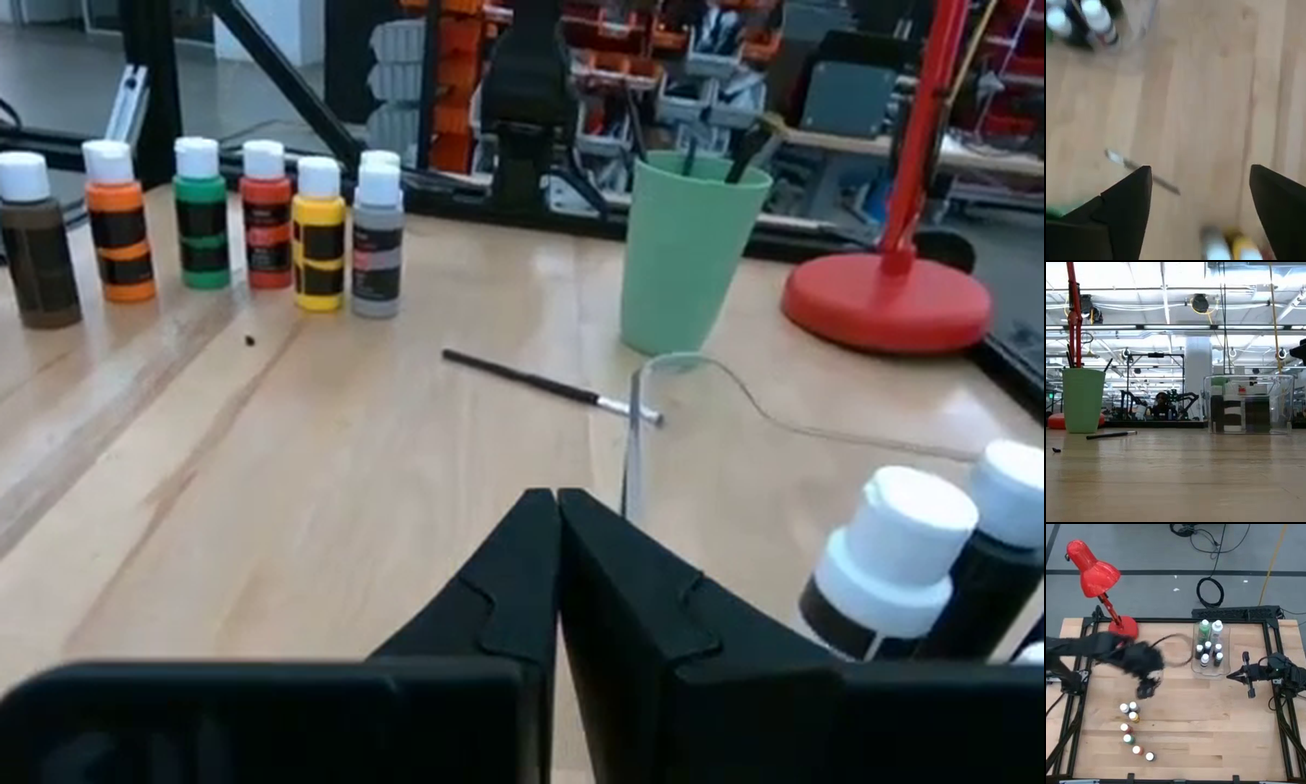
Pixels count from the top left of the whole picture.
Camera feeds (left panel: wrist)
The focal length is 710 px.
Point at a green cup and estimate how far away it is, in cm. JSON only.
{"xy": [699, 249], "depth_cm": 44.1}
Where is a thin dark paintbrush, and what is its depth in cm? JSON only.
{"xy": [525, 375], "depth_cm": 43.9}
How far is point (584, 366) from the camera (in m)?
0.47
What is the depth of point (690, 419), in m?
0.42
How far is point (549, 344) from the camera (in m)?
0.49
